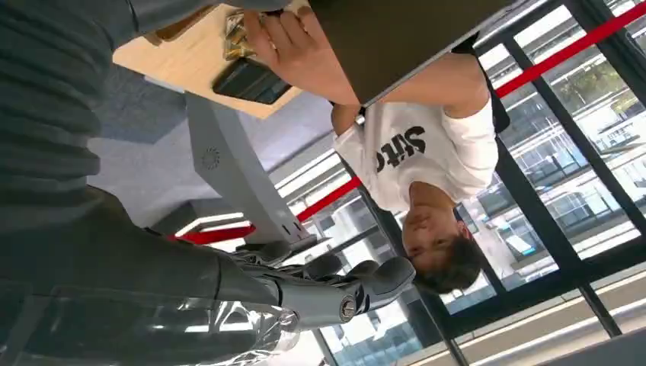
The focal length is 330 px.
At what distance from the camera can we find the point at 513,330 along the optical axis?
9.702 ft

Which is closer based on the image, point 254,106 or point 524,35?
point 254,106

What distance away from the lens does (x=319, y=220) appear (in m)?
3.834

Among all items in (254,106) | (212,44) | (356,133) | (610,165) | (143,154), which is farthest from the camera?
(610,165)

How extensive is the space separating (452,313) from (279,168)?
7.093 ft

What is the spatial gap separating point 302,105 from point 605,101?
2.465m

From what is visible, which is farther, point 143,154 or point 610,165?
point 610,165

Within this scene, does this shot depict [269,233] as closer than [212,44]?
No

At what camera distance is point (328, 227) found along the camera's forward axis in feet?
12.459

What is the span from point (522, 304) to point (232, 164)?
2.833m

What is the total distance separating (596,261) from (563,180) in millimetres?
718

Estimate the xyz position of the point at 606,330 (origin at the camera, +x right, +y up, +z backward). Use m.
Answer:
(2.358, -1.213, -2.727)

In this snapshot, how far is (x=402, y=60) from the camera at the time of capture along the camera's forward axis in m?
0.277

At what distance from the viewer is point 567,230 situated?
9.249 feet

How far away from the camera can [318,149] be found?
3.307 meters

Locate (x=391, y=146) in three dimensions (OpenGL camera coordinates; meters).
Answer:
(0.192, 0.110, -0.927)

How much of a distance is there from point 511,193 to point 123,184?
3.114 m

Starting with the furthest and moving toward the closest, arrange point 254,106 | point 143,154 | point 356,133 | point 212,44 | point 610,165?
point 610,165 > point 143,154 > point 356,133 > point 254,106 > point 212,44

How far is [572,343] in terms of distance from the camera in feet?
9.149

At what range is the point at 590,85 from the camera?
269.2 cm

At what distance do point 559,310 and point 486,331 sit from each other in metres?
0.639

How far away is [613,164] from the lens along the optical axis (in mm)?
2666

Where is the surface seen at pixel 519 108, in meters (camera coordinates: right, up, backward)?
(1.734, 0.676, -2.888)
